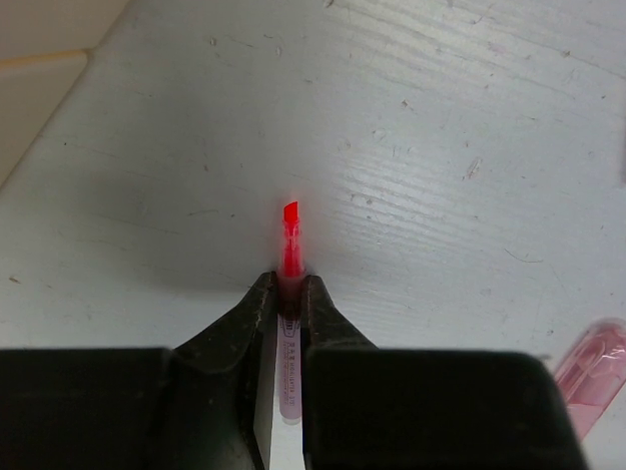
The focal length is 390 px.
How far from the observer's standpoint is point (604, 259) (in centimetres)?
15.2

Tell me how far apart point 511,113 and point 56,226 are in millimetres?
156

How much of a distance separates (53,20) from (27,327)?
0.12m

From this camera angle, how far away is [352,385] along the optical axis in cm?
3.5

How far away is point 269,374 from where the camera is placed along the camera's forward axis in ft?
0.38

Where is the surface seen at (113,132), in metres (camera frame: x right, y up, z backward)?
(-0.062, 0.032, -0.120)

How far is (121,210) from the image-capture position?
13.2cm

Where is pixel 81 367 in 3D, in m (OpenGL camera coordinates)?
(-0.020, -0.011, -0.033)

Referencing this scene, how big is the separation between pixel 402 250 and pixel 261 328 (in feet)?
0.23

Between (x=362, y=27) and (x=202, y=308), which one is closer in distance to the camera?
(x=362, y=27)

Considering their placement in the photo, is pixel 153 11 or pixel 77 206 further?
pixel 77 206

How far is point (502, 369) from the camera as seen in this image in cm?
3.3

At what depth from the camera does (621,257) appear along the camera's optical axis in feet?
0.50

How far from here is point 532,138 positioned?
0.421 feet

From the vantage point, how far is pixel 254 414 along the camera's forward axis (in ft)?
0.27

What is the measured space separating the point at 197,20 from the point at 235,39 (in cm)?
1.1

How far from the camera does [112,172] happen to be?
12.6 centimetres

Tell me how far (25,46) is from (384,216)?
11.7cm

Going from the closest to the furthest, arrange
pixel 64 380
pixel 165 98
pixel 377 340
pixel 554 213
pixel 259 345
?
pixel 64 380
pixel 259 345
pixel 165 98
pixel 554 213
pixel 377 340

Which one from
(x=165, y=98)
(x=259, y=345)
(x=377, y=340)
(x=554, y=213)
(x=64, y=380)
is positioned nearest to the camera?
(x=64, y=380)

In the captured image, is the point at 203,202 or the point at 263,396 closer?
the point at 263,396

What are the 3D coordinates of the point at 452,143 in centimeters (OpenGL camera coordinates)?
(4.5, 2.9, -12.8)
